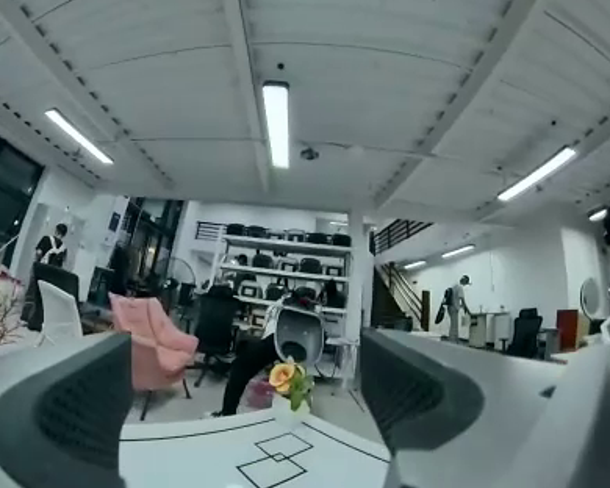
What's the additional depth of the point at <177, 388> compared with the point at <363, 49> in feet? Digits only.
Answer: 1.2
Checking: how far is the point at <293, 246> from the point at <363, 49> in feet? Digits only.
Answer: 8.1
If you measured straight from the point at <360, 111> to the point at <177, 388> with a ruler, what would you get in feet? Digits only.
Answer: 10.7
